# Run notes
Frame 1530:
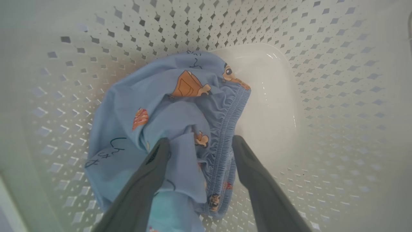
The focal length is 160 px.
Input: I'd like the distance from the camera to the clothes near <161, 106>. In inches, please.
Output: 4.8
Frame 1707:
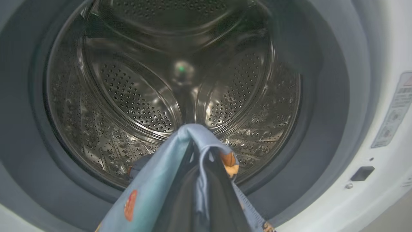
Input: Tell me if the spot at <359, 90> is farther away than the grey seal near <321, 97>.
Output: no
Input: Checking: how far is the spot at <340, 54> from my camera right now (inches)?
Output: 3.7
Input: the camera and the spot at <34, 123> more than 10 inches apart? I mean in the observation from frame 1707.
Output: no
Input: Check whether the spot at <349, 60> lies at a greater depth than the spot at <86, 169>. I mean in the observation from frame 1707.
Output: no
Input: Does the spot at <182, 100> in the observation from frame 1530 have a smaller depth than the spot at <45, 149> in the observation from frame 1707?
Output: yes
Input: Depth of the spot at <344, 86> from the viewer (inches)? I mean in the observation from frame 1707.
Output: 4.2
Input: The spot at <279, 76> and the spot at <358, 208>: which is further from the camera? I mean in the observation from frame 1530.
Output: spot at <279, 76>
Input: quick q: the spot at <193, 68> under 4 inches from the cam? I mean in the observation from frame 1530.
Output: no
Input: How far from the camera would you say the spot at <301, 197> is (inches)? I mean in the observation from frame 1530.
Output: 6.7
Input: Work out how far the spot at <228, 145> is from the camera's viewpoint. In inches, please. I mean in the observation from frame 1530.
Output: 6.1
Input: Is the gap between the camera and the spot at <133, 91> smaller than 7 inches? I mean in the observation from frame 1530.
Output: yes
